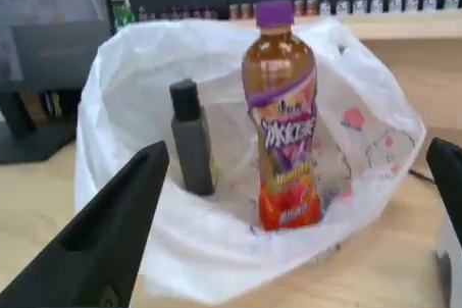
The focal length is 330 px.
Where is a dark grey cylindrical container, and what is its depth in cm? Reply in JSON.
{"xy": [191, 139], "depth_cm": 33.4}
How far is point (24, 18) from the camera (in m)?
0.490
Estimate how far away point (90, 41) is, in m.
0.494
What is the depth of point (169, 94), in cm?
33.2
